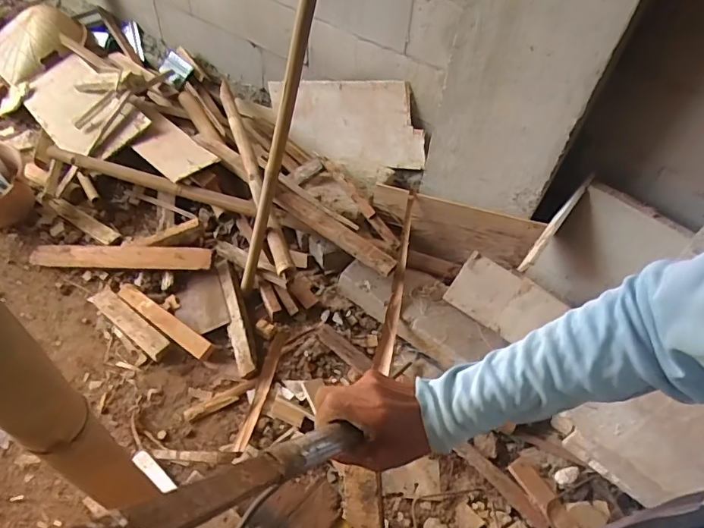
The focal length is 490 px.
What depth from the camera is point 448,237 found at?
1575 mm

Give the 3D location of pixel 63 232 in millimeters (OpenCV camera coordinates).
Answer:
(-981, -107, 1661)

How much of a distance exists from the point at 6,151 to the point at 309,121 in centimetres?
102.6

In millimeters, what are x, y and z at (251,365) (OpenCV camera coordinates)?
(-285, 287, 1384)

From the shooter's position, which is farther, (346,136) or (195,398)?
(346,136)

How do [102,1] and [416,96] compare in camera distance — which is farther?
[102,1]

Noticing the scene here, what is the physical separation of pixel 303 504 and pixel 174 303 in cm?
114.0

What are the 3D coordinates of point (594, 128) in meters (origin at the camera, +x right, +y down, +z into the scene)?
(0.605, -0.338, 1.220)

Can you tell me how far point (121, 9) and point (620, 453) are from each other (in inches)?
103.37

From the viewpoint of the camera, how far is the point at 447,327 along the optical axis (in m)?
1.457

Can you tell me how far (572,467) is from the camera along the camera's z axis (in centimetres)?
132.5

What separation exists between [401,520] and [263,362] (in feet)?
1.798

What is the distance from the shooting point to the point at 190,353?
1.422 meters

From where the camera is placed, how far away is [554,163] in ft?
4.161

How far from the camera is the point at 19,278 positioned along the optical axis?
61.96 inches

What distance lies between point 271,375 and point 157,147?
0.876 meters

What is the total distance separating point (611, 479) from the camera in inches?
49.24

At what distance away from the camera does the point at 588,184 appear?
1.289 m

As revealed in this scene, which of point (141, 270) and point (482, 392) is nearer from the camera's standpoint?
point (482, 392)

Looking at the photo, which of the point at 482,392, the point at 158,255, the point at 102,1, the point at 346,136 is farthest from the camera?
the point at 102,1

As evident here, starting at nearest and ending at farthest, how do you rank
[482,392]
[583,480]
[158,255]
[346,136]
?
1. [482,392]
2. [583,480]
3. [158,255]
4. [346,136]

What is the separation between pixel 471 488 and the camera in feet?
4.187

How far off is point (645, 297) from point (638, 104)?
99.7 cm
